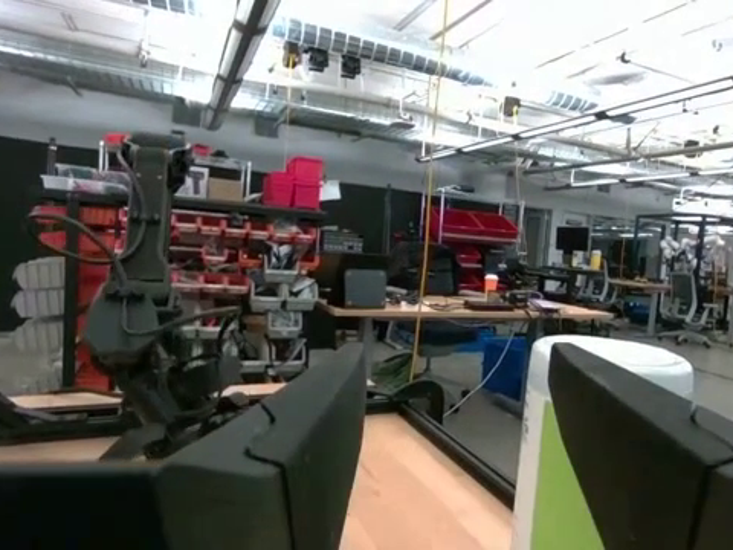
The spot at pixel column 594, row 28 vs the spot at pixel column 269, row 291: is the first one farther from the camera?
Yes
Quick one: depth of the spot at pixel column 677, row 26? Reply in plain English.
Roughly 11.7 ft from the viewpoint.
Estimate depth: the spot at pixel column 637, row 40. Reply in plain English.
Its depth is about 12.6 ft.
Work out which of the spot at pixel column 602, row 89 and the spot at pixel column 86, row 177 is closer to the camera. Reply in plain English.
The spot at pixel column 86, row 177 is closer.
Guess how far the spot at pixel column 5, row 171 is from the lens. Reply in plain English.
Looks like 12.3 ft.
